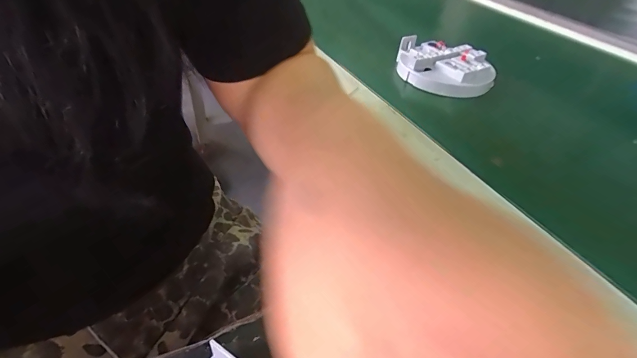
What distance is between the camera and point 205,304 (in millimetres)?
316

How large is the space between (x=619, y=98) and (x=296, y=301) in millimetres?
718

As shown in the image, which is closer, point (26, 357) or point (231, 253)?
point (26, 357)

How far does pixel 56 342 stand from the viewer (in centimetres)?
24.7

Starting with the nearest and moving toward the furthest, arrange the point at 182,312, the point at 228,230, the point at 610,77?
the point at 182,312, the point at 228,230, the point at 610,77

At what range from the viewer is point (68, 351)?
25.0cm

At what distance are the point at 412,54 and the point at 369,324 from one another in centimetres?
39.3

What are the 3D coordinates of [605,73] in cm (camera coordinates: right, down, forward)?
(43.9, -16.1, 56.0)

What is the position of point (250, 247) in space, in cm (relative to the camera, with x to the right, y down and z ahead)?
(-7.2, 7.1, 36.0)

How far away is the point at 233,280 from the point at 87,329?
5.03 inches

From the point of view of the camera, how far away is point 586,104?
0.668 meters

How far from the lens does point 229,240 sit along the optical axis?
14.37 inches

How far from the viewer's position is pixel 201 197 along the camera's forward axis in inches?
13.63

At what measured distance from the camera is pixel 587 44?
53.4cm

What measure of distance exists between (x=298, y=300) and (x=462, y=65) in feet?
1.220

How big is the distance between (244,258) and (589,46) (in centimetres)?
57.5

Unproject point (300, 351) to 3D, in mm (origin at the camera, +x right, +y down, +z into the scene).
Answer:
(-4, 39, 79)

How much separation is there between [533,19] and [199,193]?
1.977 feet

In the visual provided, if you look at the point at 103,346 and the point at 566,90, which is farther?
the point at 566,90

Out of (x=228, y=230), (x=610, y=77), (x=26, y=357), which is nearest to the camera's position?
(x=26, y=357)

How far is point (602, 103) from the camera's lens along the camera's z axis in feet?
2.079

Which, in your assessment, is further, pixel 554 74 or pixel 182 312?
pixel 554 74

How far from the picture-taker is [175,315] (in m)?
0.307
